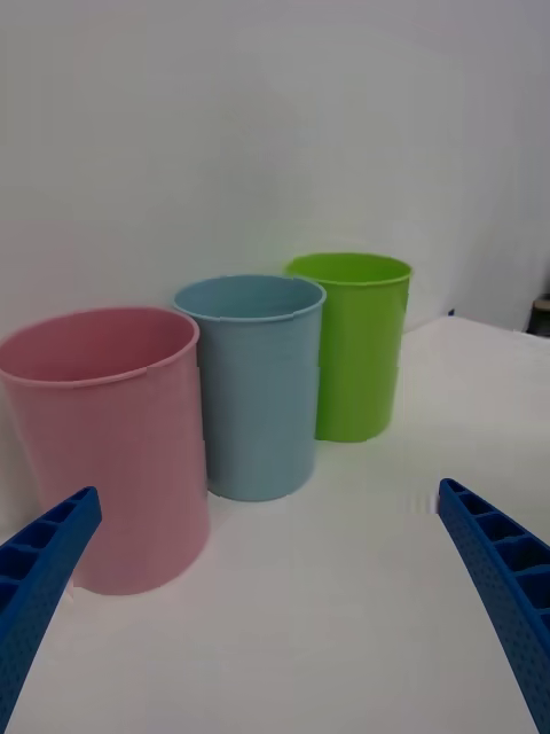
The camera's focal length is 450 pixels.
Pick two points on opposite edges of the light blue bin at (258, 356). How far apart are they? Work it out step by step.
True size ~ 26.8 cm
Opposite edges: (249, 275), (249, 500)
Size in the image = 500 - 275 = 225 px
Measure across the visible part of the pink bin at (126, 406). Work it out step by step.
True size ~ 26.8 cm
Opposite edges: (97, 310), (111, 593)
Size in the image = sqrt((111 - 97)**2 + (593 - 310)**2) = 283 px
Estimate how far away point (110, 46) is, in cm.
39.0
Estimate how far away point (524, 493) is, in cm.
51.5
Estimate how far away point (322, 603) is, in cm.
39.9
